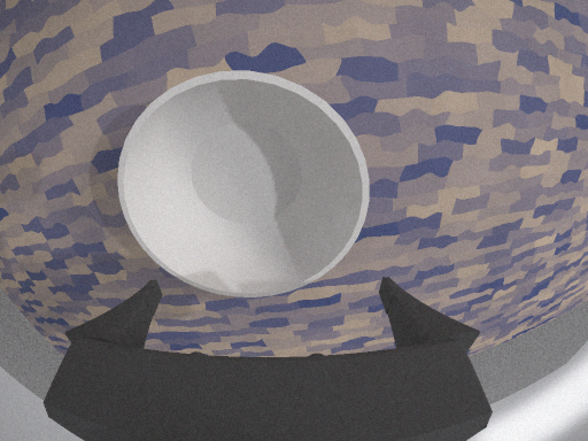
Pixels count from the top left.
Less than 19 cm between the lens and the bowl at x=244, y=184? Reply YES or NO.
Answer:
YES
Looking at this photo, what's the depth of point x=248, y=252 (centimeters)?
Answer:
14.9 cm
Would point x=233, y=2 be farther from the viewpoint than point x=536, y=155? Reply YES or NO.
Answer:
NO
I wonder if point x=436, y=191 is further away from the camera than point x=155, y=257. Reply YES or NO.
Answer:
YES
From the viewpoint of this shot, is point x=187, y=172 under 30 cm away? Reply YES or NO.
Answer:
YES
